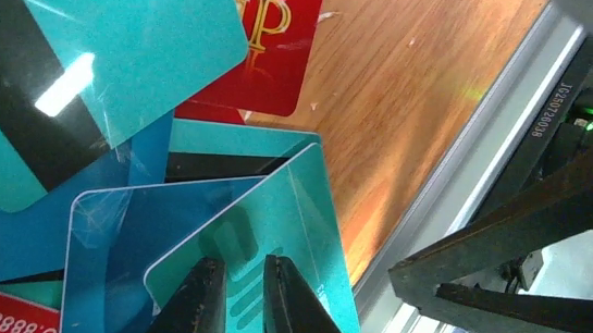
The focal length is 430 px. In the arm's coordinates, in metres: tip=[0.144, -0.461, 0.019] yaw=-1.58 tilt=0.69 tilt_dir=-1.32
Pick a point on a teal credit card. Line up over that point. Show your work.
Teal credit card: pixel (284, 216)
Going straight down, the gripper lands at: (224, 263)
Offset right in the image: about 0.019 m
Offset up in the image: about 0.005 m
Image right, in the arm's axes = (cos(yaw), sin(yaw)) = (cos(-1.58), sin(-1.58)) = (-0.009, -1.000)
Image up, in the arm's axes = (-sin(yaw), cos(yaw)) = (1.000, -0.009)
Move = offset right * image right + offset up * image up = 0.019 * (-0.009, -1.000) + 0.005 * (1.000, -0.009) = (0.005, -0.019) m
Target = tip + move = (0.144, -0.461) + (0.005, -0.019) = (0.149, -0.480) m
Length of the move = sqrt(0.005^2 + (-0.019)^2) = 0.01965 m
Lined up before moving (within 0.02 m)? 0.01965 < 0.02, so yes
